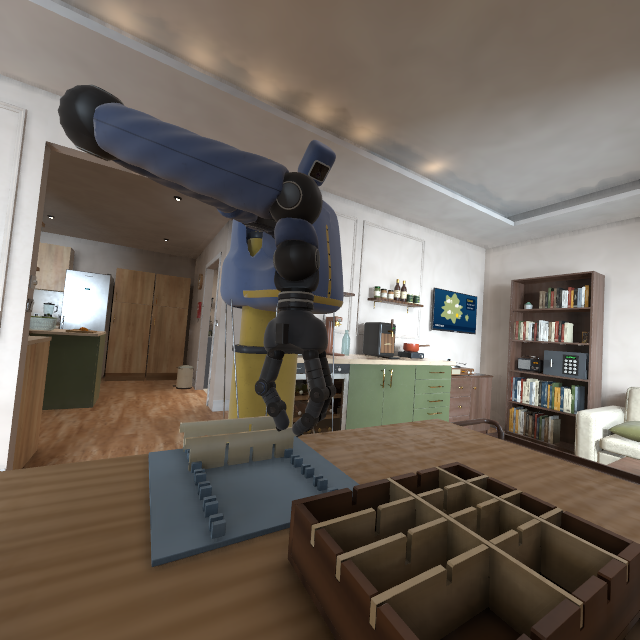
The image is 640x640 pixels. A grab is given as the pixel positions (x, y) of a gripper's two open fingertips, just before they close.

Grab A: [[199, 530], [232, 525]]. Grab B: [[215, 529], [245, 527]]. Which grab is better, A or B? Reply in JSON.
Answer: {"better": "A", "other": "finger_hits_object"}

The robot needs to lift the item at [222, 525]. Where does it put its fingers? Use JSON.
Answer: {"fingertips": [[199, 533], [233, 526]]}

